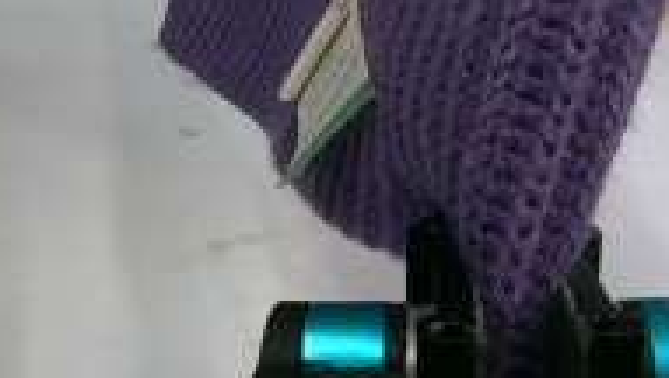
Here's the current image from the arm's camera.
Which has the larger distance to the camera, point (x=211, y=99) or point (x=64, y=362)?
Looks like point (x=211, y=99).
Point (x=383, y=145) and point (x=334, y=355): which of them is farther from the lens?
Probably point (x=383, y=145).
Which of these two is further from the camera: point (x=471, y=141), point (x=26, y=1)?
Point (x=26, y=1) is deeper.
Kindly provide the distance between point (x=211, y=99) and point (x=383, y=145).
Somewhere around 33.2 centimetres.
